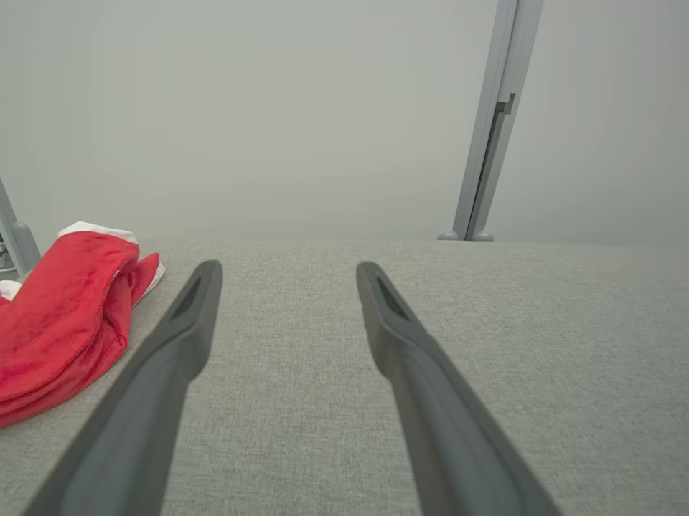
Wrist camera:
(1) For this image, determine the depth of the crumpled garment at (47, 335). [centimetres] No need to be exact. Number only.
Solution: 21
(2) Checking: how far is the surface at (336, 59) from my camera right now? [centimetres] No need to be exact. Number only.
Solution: 59
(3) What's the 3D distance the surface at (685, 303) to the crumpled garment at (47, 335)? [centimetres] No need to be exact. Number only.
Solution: 52
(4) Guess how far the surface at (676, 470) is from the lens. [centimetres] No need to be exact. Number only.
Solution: 20
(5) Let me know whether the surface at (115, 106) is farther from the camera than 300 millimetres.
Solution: yes
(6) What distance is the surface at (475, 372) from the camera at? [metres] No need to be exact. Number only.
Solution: 0.25
